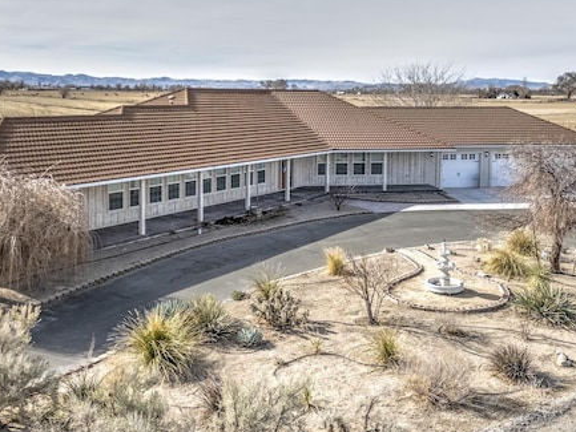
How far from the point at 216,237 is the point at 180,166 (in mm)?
3108

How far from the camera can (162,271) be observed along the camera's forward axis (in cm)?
2038

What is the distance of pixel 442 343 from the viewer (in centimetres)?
1452

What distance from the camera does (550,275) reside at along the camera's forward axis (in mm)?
19605

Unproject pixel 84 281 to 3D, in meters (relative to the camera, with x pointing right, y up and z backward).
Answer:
(-5.69, -1.82, -18.83)

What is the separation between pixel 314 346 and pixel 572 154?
1086 centimetres

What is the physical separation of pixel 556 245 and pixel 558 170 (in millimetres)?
2272

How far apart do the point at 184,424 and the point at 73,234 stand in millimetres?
8372

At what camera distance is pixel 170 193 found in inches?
1080

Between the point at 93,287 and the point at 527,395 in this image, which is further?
the point at 93,287

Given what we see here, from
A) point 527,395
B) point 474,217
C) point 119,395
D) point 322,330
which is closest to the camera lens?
point 119,395

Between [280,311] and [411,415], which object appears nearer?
[411,415]

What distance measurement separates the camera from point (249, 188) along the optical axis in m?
29.6

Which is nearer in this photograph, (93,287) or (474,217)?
(93,287)

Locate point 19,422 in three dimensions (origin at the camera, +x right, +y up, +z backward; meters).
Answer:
(-4.36, -3.34, -10.91)

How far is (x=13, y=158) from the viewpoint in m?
21.2

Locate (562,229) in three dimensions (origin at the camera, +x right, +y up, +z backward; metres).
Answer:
(7.75, -0.38, -19.11)

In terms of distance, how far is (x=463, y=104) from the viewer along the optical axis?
68.4 m

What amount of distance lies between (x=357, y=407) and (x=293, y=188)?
2414 centimetres

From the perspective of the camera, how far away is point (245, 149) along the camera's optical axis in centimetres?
2978

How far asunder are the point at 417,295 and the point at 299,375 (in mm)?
5989

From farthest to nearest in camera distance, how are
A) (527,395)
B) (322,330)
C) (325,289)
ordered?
(325,289) → (322,330) → (527,395)

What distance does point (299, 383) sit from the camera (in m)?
11.3
